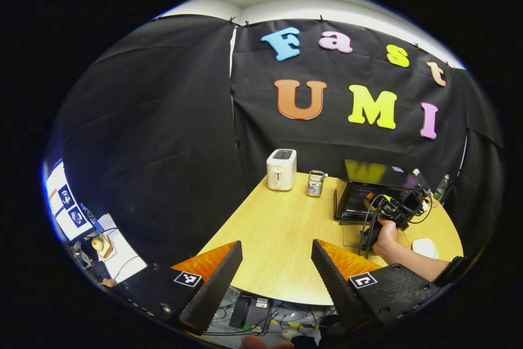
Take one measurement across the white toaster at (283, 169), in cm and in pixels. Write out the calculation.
Actual size ~ 13.0 cm
Edge pixels: (267, 169), (296, 169)
Apparent size = 296 - 267 = 29 px
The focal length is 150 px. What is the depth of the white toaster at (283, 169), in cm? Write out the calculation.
Distance from the camera = focal length * actual size / apparent size = 150 * 13.0 / 29 = 67.2 cm
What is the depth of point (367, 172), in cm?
51.4
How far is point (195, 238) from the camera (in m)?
0.772
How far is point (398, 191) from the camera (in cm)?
41.7
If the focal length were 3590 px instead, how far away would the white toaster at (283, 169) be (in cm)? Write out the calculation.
Distance from the camera = focal length * actual size / apparent size = 3590 * 13.0 / 29 = 1609.3 cm
